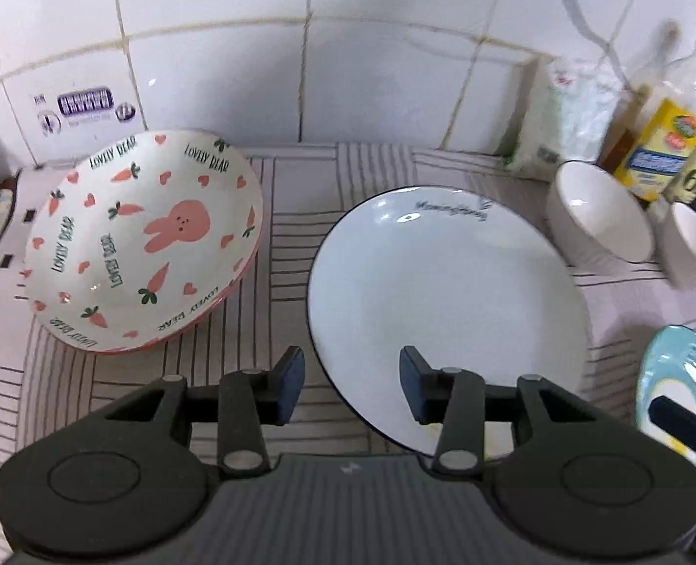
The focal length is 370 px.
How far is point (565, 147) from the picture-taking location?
284 mm

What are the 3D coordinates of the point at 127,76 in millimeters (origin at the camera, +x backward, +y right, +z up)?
(-210, -171, 159)

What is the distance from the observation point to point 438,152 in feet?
1.099

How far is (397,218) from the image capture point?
0.900 feet

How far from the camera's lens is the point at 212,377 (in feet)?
0.687

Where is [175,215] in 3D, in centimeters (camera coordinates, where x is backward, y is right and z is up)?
(-26.2, -13.6, 5.3)

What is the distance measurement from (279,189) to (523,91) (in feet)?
0.805

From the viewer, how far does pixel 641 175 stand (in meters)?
0.309

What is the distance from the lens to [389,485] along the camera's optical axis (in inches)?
2.19

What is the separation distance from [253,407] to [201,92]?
0.258 meters

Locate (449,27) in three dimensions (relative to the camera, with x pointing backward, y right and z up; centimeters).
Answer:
(-22.3, 8.0, 19.6)

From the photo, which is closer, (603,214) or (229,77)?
(229,77)

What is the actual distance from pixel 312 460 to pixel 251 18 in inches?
10.43

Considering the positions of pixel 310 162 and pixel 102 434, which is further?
pixel 310 162

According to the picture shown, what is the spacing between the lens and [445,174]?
34.3 centimetres

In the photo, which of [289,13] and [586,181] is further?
[586,181]

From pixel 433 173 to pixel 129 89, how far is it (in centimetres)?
28.7

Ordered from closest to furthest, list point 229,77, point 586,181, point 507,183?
point 229,77
point 586,181
point 507,183

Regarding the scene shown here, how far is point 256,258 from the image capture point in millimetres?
263

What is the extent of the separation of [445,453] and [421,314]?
192mm

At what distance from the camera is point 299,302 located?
24.7 centimetres

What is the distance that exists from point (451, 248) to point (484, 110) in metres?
0.144

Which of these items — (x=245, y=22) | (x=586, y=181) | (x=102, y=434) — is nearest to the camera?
(x=102, y=434)
